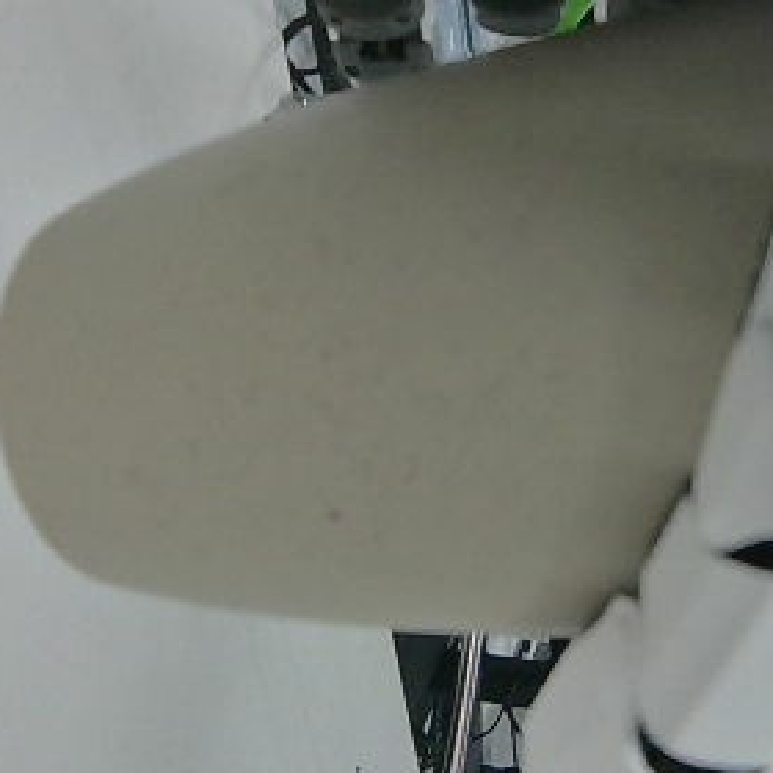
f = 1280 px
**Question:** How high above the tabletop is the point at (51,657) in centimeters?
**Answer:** The point at (51,657) is 0.0 cm above the tabletop.

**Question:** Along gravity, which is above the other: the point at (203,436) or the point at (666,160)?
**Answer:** The one that's higher is the point at (666,160).

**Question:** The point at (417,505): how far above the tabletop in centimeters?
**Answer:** Relative to the tabletop, the height of the point at (417,505) is 23.5 cm.

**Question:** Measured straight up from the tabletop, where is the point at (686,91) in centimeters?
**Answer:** The point at (686,91) is 25.6 cm above the tabletop.

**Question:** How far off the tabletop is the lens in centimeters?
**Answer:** The camera is 27.3 cm above the tabletop.

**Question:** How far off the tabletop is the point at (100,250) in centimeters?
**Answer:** Relative to the tabletop, the height of the point at (100,250) is 19.4 cm.

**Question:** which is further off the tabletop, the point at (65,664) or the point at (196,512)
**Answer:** The one that's higher is the point at (196,512).

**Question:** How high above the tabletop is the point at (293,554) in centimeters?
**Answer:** Measured up from the tabletop, the point at (293,554) is at 22.1 cm.

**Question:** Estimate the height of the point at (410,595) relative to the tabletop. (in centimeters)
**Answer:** Measured up from the tabletop, the point at (410,595) is at 23.2 cm.

